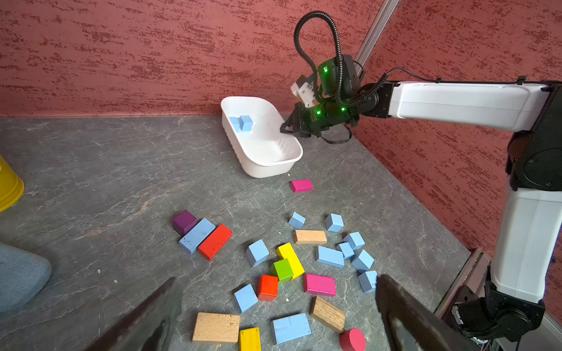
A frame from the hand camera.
### distance left right from fingers to the blue-grey block at column 328, row 256? I need it in centimetres.
right: 10.7

### Along the approach direction, how far is the purple cube past the fingertips? I need it in centimetres. Number only.
21.7

### which way to nudge the arm for the purple cube, left or right
left

### Robot, how far forward along the tool axis is the blue slab at column 203, row 228 from your fingertips? I need it in centimetres. Number only.
22.7

### How far away along the pointing direction is the blue-grey block at column 328, row 256 from the gripper fingertips? I need it in centimetres. Number only.
23.9

### Tell me which way, left or right, the TCP should go for the blue slab at column 203, row 228.
left

